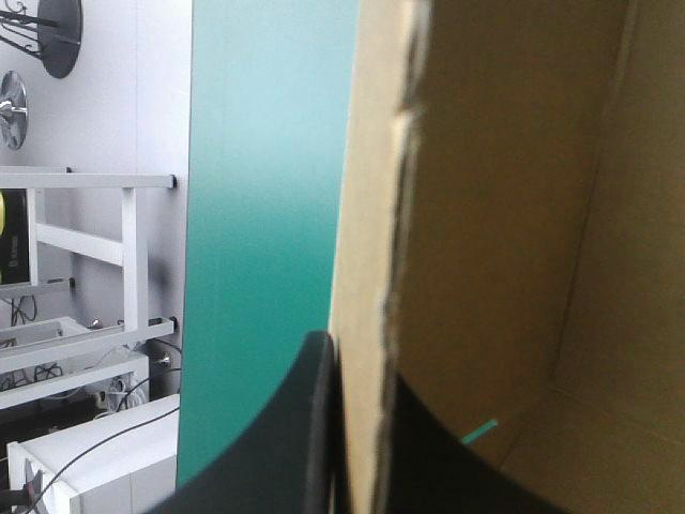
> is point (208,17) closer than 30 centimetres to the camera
no
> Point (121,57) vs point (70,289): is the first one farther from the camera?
no
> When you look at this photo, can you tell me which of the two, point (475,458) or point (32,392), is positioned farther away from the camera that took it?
point (32,392)
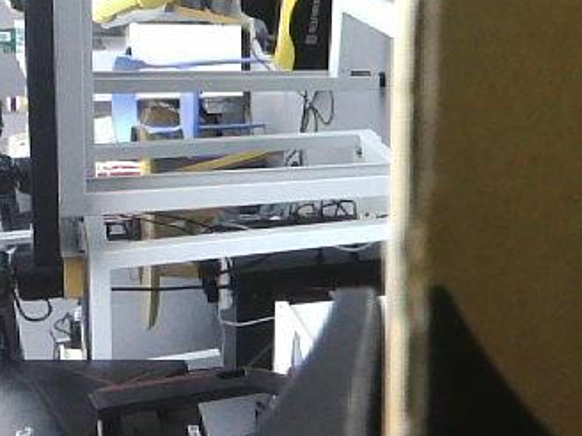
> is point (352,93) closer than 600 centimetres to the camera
yes
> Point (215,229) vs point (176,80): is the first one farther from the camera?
no
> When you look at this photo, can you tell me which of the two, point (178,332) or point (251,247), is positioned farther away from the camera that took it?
point (178,332)
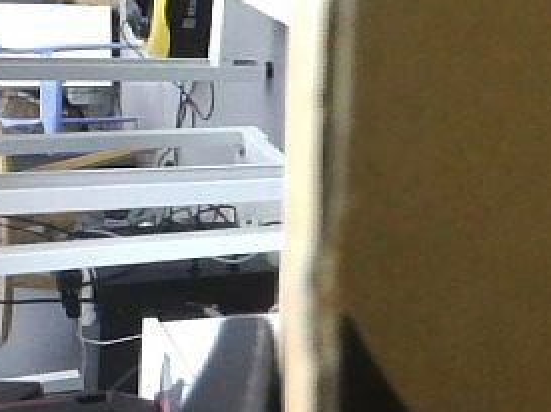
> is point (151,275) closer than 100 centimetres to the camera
no
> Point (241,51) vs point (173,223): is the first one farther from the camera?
yes
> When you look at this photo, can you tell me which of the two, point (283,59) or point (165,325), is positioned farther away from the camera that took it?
point (283,59)
